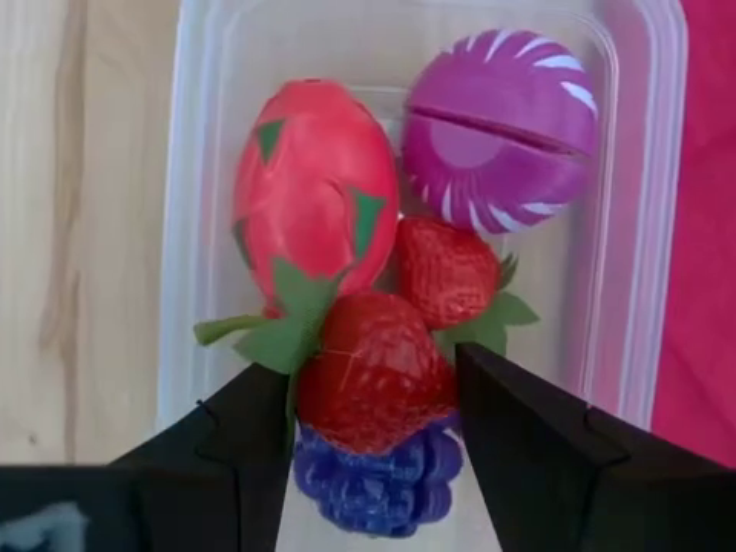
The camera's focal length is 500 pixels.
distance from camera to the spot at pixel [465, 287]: 5.8in
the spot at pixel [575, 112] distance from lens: 5.0in
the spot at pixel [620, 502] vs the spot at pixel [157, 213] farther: the spot at pixel [157, 213]
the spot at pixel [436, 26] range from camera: 6.7in
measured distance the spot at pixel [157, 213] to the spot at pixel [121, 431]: 3.1in
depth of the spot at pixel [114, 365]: 6.6in
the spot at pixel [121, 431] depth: 6.7in
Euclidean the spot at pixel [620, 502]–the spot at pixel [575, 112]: 4.0in
